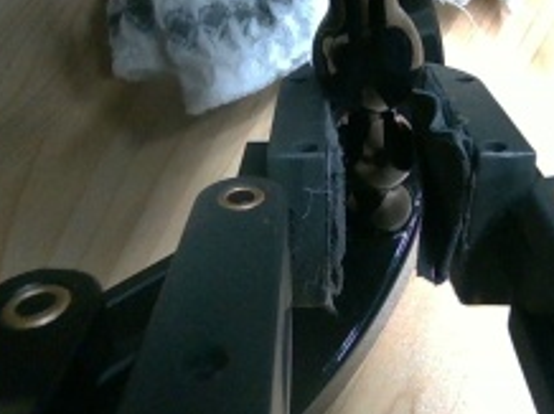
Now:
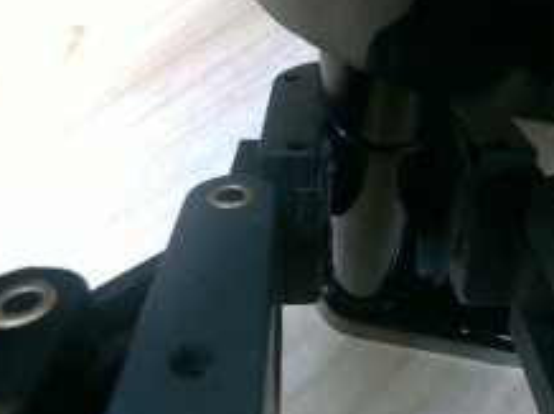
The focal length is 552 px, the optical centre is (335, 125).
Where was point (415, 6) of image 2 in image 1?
moved
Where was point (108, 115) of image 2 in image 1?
out of view
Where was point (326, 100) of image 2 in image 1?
on the gripper
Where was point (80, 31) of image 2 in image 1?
out of view
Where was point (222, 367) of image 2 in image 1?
on the gripper
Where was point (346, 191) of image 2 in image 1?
moved
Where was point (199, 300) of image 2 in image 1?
on the gripper
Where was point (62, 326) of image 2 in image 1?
on the gripper
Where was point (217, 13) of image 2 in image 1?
out of view
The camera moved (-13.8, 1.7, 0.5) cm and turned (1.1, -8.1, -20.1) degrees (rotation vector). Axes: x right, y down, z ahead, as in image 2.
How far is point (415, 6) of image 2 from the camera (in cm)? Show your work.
Match in image 1: it moved, so can't triangulate
Estimated depth ~ 5.7 cm
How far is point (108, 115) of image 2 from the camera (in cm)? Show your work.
Match in image 1: out of view, so can't triangulate
Estimated depth ~ 16.0 cm
